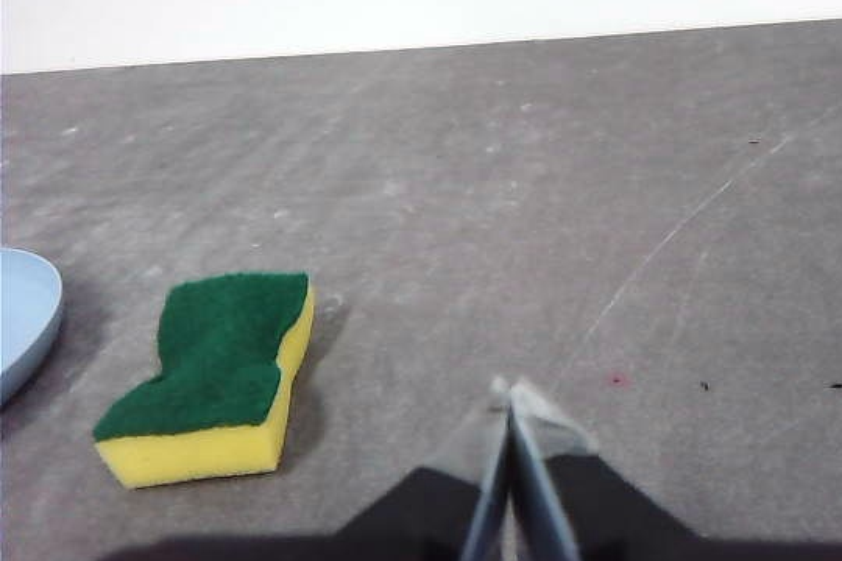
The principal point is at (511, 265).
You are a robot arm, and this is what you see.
What are the components, in mm, of the vector that starts at the fingertips and ends at the sponge? Use camera axes x right, y down, z forward.
=> (-112, 30, 129)
